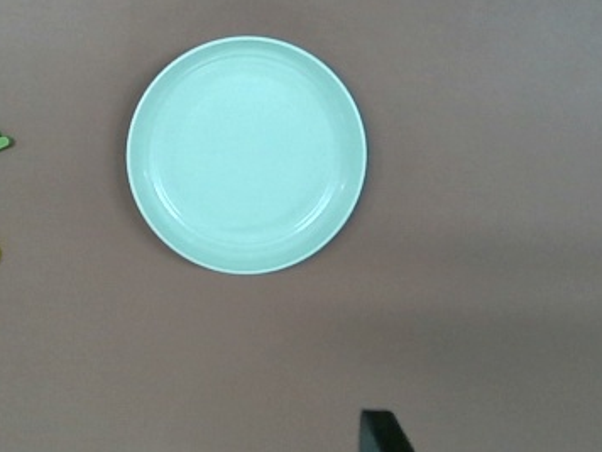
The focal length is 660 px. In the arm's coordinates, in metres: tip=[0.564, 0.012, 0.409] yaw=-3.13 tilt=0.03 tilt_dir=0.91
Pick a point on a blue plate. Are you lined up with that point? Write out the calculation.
Blue plate: pixel (247, 132)
Where the gripper would land: (206, 190)
Gap right in the picture ≈ 0.036 m
Gap up in the picture ≈ 0.049 m
Picture right, in the arm's axes = (cos(yaw), sin(yaw)) = (cos(-3.13), sin(-3.13)) = (-1.000, -0.012)
Picture up, in the arm's axes = (-sin(yaw), cos(yaw)) = (0.012, -1.000)
Move = gap right × picture right + gap up × picture up = 0.036 × (-1.000, -0.012) + 0.049 × (0.012, -1.000) = (-0.035, -0.049) m
New position = tip + move = (0.564, 0.012) + (-0.035, -0.049) = (0.529, -0.037) m
Length of the move = √((-0.035)² + (-0.049)²) = 0.060 m
Lined up (within 0.02 m)? 0.060 ≥ 0.02, so no
